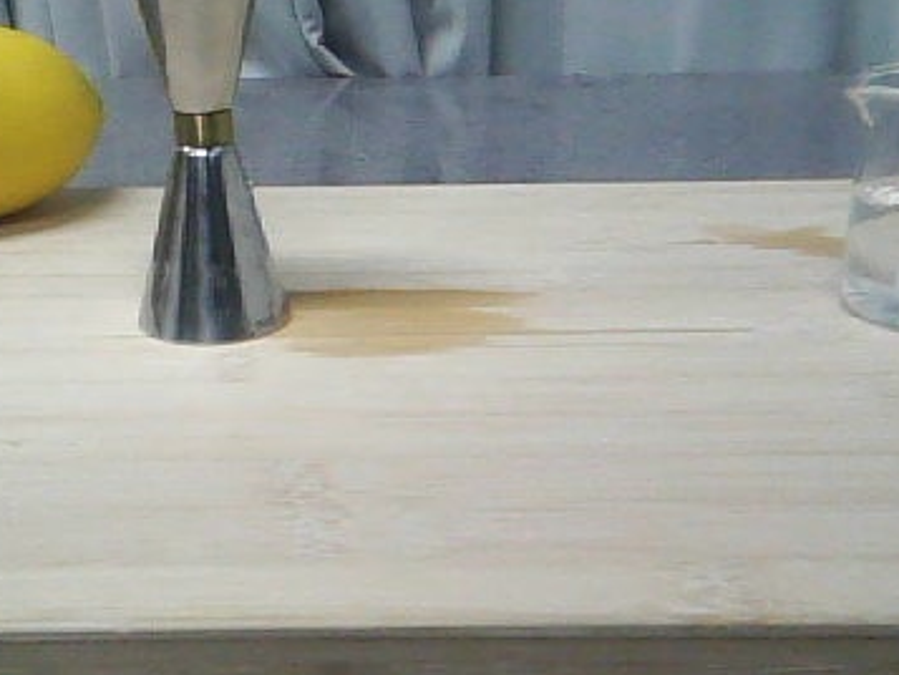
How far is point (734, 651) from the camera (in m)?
0.20
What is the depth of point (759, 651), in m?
0.20
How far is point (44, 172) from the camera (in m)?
0.40
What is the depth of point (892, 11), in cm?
76.6
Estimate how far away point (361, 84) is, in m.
0.77
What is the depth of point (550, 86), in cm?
79.1
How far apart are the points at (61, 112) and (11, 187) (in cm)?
3.1
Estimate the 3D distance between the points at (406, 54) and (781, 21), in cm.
22.7
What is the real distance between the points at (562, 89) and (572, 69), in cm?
1.4
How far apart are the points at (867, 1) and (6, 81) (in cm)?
59.4
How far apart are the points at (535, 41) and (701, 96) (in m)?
0.11
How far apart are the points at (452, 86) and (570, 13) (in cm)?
9.7
